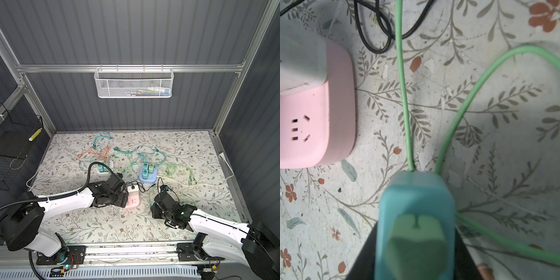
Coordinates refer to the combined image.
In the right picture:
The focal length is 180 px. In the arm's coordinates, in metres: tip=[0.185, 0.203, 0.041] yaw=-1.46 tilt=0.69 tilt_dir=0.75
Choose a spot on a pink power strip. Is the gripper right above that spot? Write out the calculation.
Pink power strip: pixel (321, 124)
Going straight down, the gripper lands at: (434, 208)
Error right in the picture ≈ -0.071 m
Error up in the picture ≈ 0.053 m
Picture right, in the arm's axes = (cos(yaw), sin(yaw)) = (cos(-1.46), sin(-1.46)) = (0.111, -0.994)
Picture up, in the arm's axes = (-sin(yaw), cos(yaw)) = (0.994, 0.111)
Move = error right · picture right + error up · picture up = -0.071 · (0.111, -0.994) + 0.053 · (0.994, 0.111) = (0.045, 0.076) m
New position = tip + move = (0.185, 0.203) + (0.045, 0.076) = (0.230, 0.279) m
Length of the move = √(0.045² + 0.076²) = 0.088 m
Lined up (within 0.02 m)? 0.088 ≥ 0.02, so no
